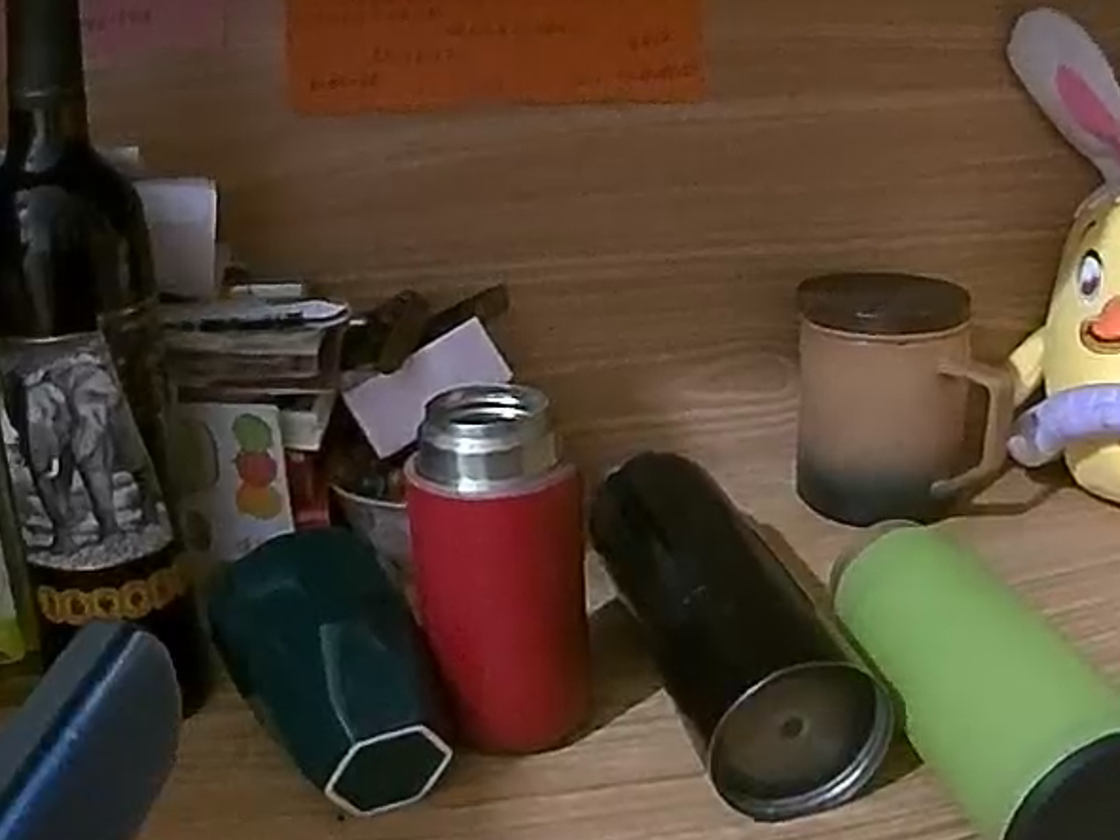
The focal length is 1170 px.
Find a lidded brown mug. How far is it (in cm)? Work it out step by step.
Position in the image: (887, 397)
Endpoints: (796, 399), (1001, 399)
Size in pixels = 1001 - 796 = 205 px
Real size ≈ 10.3 cm
Depth = focal length * real size / size in pixels = 1170 * 10.3 / 205 = 58.8 cm
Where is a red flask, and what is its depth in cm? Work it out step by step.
Position in the image: (495, 573)
Endpoints: (412, 576), (585, 563)
Size in pixels = sqrt((585 - 412)^2 + (576 - 563)^2) = 173 px
Real size ≈ 6.0 cm
Depth = focal length * real size / size in pixels = 1170 * 6.0 / 173 = 40.6 cm
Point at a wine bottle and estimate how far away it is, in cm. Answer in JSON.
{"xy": [78, 346], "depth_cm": 35.7}
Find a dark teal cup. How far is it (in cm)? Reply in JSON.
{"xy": [328, 672], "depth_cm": 35.7}
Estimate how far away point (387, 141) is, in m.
0.562
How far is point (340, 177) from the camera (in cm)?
56.0
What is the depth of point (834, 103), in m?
0.612
